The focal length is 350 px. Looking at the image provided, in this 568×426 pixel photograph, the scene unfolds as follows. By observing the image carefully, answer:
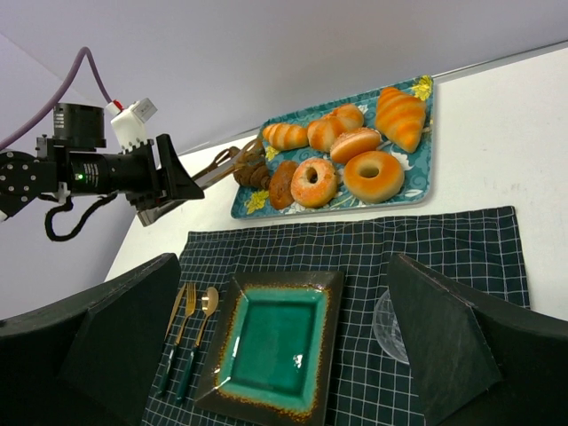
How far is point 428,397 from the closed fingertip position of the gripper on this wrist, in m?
0.072

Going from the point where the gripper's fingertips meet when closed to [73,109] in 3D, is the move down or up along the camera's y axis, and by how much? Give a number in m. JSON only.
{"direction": "up", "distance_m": 0.145}

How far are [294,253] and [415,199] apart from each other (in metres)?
0.205

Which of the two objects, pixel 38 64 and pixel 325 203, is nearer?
pixel 325 203

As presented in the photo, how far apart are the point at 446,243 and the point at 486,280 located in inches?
2.59

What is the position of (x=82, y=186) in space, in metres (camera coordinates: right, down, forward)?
(-0.246, -0.031, 0.431)

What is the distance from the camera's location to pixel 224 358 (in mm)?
522

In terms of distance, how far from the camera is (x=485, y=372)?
71 millimetres

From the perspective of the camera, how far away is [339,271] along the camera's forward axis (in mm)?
487

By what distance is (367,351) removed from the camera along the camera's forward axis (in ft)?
1.367

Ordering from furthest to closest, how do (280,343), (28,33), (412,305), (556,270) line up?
(28,33) → (280,343) → (556,270) → (412,305)

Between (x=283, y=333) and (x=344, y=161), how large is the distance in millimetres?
288

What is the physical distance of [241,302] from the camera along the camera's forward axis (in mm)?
561

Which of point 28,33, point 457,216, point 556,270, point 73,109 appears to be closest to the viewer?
point 556,270

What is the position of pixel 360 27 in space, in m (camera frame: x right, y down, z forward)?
(0.135, -0.313, 0.588)

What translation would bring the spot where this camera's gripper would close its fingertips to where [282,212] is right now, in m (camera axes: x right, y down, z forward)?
(0.003, -0.019, 0.486)

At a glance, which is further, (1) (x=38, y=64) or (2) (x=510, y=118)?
(1) (x=38, y=64)

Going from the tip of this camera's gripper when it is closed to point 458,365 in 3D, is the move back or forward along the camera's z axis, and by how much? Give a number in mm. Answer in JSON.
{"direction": "back", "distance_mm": 66}

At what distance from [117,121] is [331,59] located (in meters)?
0.395

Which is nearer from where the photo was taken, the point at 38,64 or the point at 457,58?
the point at 457,58

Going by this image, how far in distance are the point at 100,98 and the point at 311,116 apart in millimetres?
551

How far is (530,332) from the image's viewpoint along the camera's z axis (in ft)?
0.193

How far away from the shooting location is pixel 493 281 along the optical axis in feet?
1.265

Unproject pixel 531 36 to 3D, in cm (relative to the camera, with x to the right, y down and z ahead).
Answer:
(39.1, -27.3, 54.1)

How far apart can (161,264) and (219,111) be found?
2.488 ft

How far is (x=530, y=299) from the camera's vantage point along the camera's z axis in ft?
1.196

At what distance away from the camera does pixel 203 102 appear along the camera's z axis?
0.823 metres
